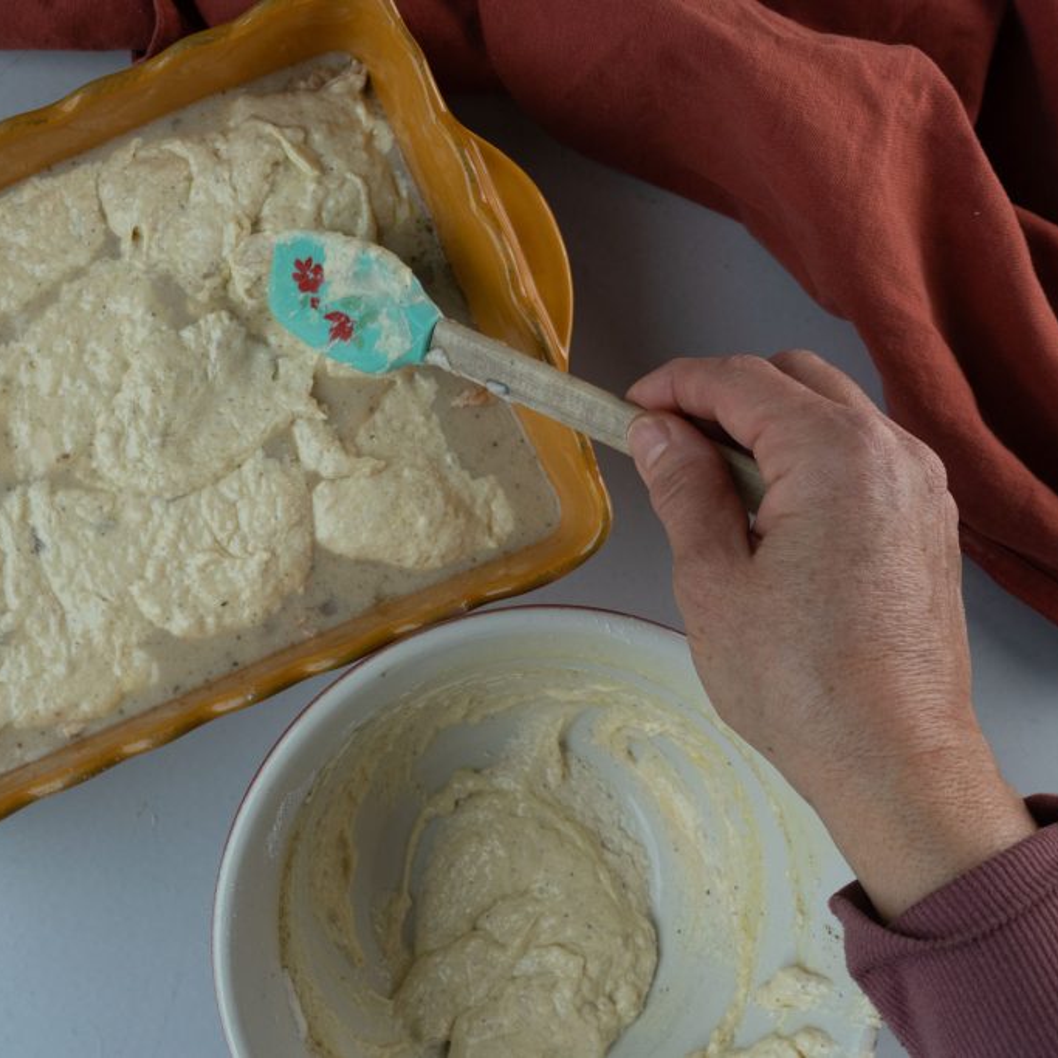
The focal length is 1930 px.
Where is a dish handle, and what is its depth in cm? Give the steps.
Position in the image: (533, 236)
Edges: (470, 130), (570, 343)
Apparent size = √((570 - 470)² + (343 - 130)²) = 235 px
Real size ≈ 8.4 cm
Distance = focal length · real size / apparent size = 1930 · 8.4 / 235 = 69.0 cm
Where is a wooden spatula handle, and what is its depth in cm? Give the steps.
Position in the image: (559, 397)
Edges: (436, 340), (762, 485)
Apparent size = √((762 - 436)² + (485 - 340)²) = 357 px
Real size ≈ 11.9 cm
Distance = focal length · real size / apparent size = 1930 · 11.9 / 357 = 64.3 cm
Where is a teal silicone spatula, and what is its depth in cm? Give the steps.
Position in the image: (417, 332)
Edges: (273, 265), (764, 488)
Apparent size = √((764 - 273)² + (488 - 265)²) = 539 px
Real size ≈ 18.8 cm
Distance = focal length · real size / apparent size = 1930 · 18.8 / 539 = 67.3 cm
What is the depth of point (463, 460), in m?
0.705
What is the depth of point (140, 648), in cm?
69.6
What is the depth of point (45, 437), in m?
0.698
